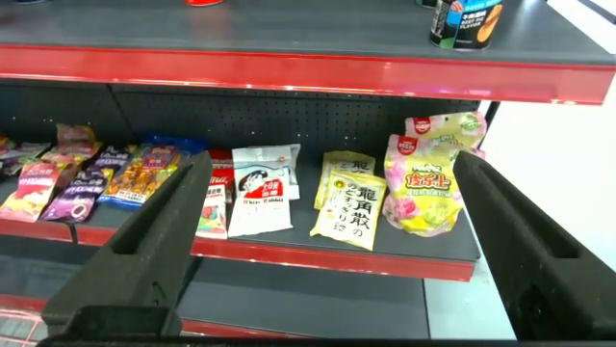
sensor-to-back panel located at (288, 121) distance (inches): 31.4
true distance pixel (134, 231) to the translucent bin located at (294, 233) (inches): No translucent bin visible.
